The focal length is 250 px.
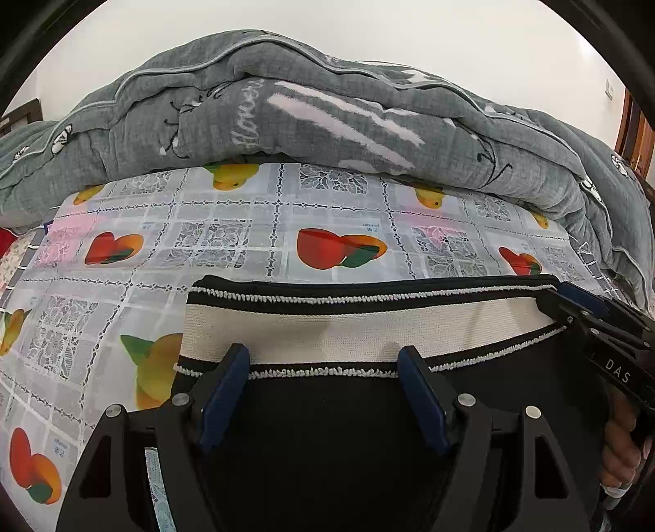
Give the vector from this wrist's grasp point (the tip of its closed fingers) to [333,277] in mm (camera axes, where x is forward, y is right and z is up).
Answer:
(77, 9, 40)

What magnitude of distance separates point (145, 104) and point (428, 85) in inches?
15.71

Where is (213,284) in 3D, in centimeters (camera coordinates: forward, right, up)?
(12.0, -5.5, 0.0)

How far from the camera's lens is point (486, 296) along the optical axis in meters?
0.136

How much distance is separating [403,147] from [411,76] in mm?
138

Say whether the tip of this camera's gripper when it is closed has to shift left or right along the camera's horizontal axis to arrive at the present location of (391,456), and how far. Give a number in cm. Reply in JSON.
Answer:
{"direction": "right", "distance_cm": 3.1}

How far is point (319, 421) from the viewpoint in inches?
3.88

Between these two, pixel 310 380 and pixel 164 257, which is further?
pixel 164 257

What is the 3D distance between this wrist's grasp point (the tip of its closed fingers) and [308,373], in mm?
21

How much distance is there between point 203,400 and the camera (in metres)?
0.071

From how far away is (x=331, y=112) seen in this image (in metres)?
0.224

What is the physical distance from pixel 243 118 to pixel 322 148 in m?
0.097

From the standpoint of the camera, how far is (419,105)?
0.236m

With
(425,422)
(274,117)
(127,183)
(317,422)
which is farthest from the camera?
(127,183)

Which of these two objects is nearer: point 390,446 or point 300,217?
point 390,446

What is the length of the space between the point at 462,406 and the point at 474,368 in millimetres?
62

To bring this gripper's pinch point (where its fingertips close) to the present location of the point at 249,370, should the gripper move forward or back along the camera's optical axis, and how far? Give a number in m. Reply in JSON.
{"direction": "back", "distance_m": 0.021}

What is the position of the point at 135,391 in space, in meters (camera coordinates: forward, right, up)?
(0.110, -0.112, -0.064)

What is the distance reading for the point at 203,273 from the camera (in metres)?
0.193

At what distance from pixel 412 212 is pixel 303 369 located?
0.234m

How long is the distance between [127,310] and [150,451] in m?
0.108

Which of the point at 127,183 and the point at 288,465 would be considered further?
the point at 127,183

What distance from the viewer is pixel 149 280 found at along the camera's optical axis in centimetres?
17.5

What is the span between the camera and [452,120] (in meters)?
0.242

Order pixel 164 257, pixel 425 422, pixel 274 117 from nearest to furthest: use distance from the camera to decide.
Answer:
pixel 425 422
pixel 164 257
pixel 274 117

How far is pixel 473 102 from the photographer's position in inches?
9.19

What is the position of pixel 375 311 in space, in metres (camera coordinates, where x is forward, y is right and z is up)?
(0.126, 0.027, -0.014)
